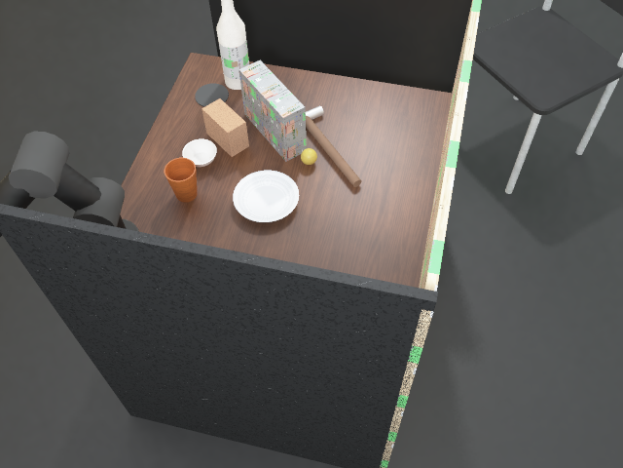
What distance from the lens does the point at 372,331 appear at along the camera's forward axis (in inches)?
47.12

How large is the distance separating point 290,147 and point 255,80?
0.191 metres

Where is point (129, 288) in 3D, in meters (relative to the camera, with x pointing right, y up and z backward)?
(-0.362, -0.108, -1.296)

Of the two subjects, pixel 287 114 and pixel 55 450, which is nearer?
pixel 287 114

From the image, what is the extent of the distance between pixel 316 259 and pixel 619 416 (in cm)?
120.3

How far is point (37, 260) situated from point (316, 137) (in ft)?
2.537

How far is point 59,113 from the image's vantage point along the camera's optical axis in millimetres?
2846

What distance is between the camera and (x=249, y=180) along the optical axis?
1653mm

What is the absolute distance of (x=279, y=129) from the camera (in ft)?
5.351

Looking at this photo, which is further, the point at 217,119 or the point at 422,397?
the point at 422,397

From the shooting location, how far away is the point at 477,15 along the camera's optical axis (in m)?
1.526

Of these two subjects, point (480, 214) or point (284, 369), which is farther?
point (480, 214)

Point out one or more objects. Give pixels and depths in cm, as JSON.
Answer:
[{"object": "box", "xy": [274, 110], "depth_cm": 160.4}]

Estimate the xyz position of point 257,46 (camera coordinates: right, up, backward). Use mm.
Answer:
(-180, 623, -2160)

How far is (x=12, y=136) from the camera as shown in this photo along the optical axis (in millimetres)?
2770

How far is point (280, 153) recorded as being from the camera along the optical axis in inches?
67.38

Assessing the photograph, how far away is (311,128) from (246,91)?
19.8 cm

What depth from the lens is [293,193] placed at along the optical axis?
1627 mm
